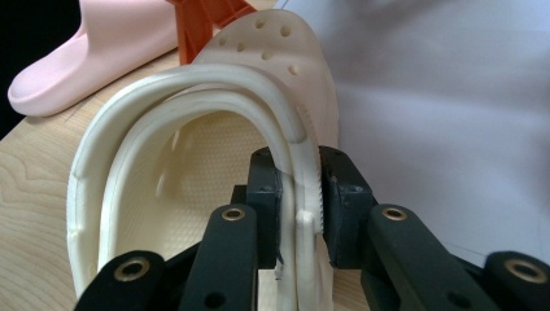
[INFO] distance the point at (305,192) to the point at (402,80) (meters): 0.16
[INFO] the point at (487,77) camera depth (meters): 0.19
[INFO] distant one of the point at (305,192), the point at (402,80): point at (402,80)
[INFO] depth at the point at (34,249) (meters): 0.22
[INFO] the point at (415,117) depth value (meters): 0.18
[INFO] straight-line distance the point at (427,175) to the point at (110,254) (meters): 0.16
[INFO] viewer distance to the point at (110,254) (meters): 0.11
